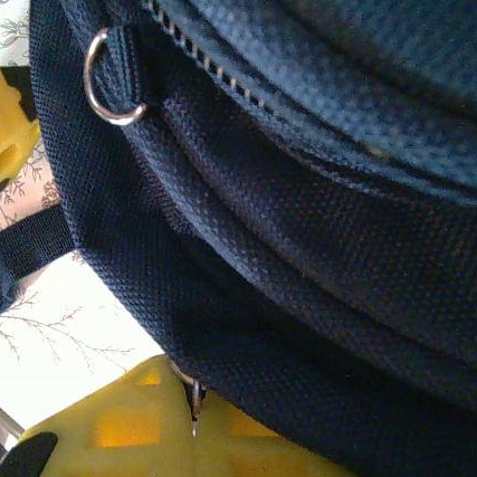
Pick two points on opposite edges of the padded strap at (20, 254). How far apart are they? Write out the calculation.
Physical size ≈ 2.3 cm
Endpoints: (0, 232), (34, 270)
Size in the image = √((34 - 0)² + (270 - 232)²) = 51 px
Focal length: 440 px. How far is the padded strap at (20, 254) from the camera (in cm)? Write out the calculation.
Depth = focal length · physical size / size in the image = 440 · 2.3 / 51 = 19.8 cm
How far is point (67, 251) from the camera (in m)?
0.198
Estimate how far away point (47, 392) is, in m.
0.206
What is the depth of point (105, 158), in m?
0.081
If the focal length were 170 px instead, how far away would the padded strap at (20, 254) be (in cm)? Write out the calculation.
Depth = focal length · physical size / size in the image = 170 · 2.3 / 51 = 7.7 cm
